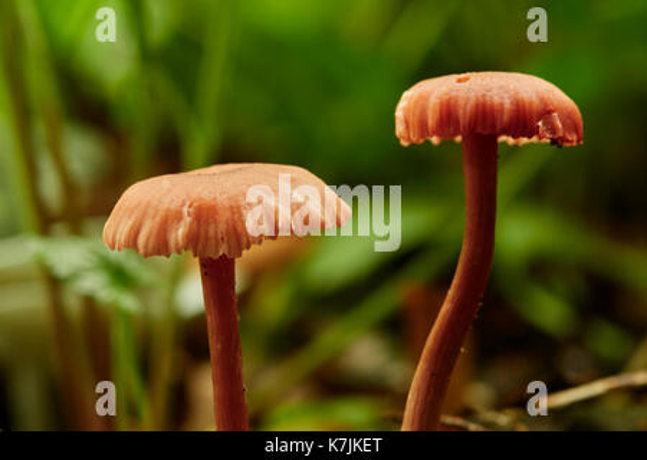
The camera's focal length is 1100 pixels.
From this vantage point, how far off is the mushroom stem at x=460, y=286? Answer: I'd estimate 5.6 inches.
distance from camera to the mushroom at x=479, y=135? Answer: Close to 5.6 inches.
What's the camera depth reading for the brown mushroom cap at x=210, y=210? Answer: Maybe 5.0 inches.
How far away from the viewer does the surface at x=92, y=273 sit? Answer: 7.2 inches or so.
need distance the brown mushroom cap at x=210, y=210 to the mushroom at x=479, y=135 Answer: About 1.5 inches apart.
What's the distance to the surface at x=309, y=184 from the camera position? Answer: Its depth is about 5.1 inches.
What's the distance to the surface at x=296, y=209 from the camera position? Answer: Depth: 5.0 inches.
Camera distance of the surface at x=153, y=223? Answer: Its depth is about 5.0 inches.
